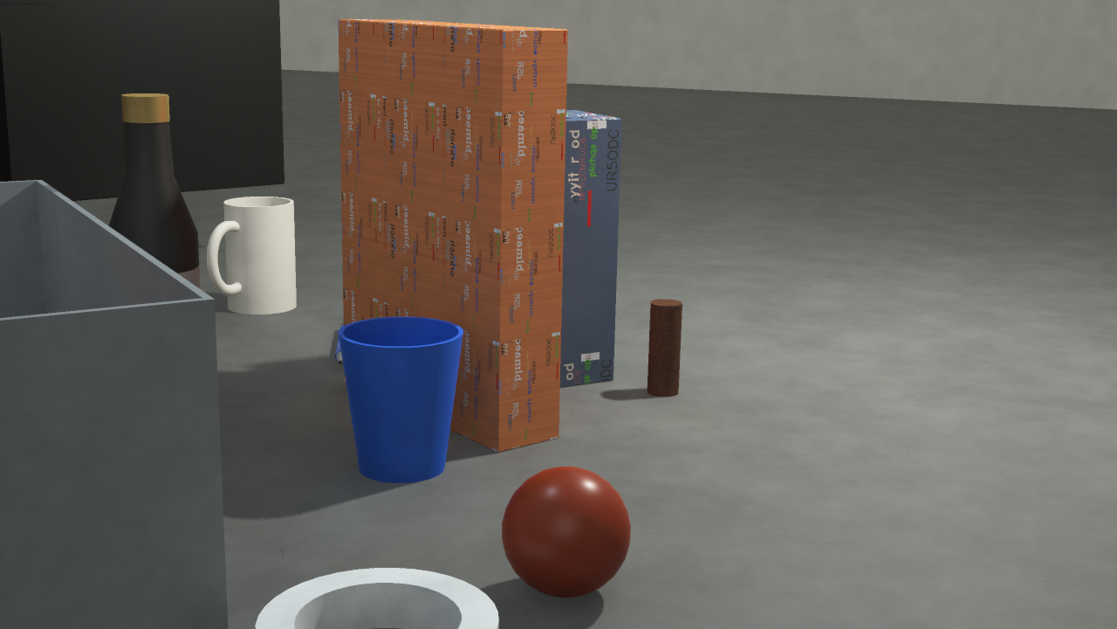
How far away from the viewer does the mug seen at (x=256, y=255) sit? 49.0 in
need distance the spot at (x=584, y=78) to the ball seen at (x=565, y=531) 151.1 in
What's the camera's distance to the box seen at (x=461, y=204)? 35.2 in
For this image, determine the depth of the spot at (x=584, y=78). 172.8 in
